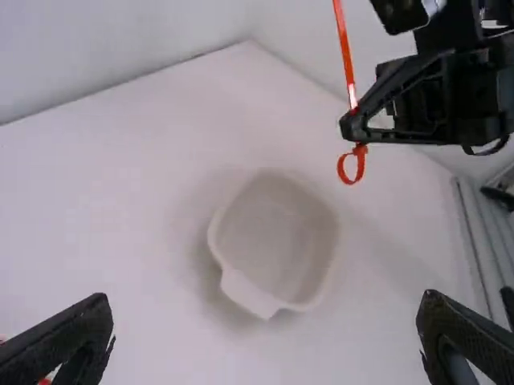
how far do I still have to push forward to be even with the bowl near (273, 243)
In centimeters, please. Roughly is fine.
Estimated 26 centimeters.

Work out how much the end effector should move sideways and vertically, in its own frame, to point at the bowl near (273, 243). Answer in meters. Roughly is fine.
It's 0.01 meters right and 0.15 meters down in the gripper's frame.

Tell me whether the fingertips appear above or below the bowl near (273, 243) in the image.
The fingertips appear below the bowl near (273, 243) in the image.

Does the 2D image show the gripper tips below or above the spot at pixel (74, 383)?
The gripper tips appear above the spot at pixel (74, 383) in the 2D image.

